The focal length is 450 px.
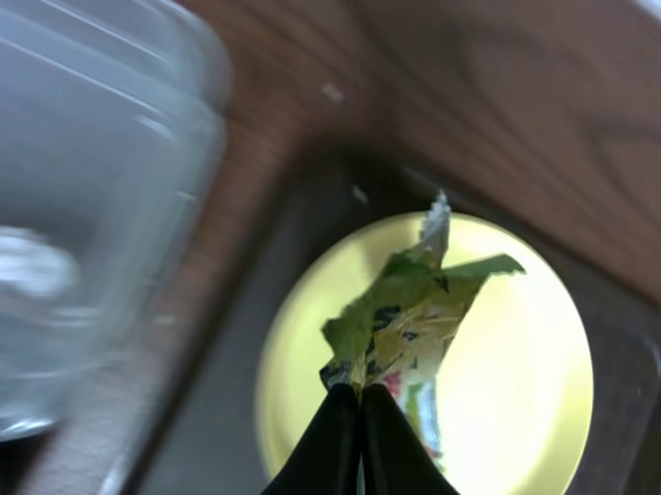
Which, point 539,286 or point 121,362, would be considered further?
point 539,286

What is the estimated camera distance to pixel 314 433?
0.070 metres

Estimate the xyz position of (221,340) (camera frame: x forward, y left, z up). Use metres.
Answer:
(0.235, 0.057, -0.048)

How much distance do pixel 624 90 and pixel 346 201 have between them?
0.684 feet

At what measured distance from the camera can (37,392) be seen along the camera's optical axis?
0.218 m

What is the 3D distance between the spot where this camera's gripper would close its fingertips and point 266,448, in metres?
0.164

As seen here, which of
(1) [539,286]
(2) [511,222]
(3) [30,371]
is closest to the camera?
(3) [30,371]

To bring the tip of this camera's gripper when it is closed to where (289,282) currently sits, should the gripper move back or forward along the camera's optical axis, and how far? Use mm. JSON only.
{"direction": "forward", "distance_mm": 147}

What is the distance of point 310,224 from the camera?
0.246 m

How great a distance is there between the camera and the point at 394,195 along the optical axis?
0.837 feet

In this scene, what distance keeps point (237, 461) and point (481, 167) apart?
0.706 ft

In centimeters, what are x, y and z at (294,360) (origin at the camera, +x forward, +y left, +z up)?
(23.5, 1.9, -5.9)

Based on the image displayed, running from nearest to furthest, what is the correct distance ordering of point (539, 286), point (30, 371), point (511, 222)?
point (30, 371) → point (539, 286) → point (511, 222)

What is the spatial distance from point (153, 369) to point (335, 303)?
9.8 centimetres

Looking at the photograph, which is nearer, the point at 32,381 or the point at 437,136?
the point at 32,381

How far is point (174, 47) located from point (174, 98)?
27 millimetres

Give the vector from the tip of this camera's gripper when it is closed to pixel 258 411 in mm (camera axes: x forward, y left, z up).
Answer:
(143, 42, -53)

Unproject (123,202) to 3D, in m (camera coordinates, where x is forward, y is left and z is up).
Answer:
(0.227, 0.103, 0.022)

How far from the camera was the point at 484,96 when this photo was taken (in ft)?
0.879

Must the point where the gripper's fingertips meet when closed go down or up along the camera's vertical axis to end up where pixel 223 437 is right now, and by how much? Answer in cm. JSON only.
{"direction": "down", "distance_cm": 6.5}

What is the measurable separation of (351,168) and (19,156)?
16.3 cm

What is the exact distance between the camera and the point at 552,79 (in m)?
0.277

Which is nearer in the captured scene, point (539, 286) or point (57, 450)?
point (57, 450)

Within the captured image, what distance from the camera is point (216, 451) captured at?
0.234m

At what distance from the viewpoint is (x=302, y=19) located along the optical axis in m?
0.248

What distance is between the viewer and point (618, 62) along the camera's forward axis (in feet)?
0.944

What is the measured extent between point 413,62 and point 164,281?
0.607 ft
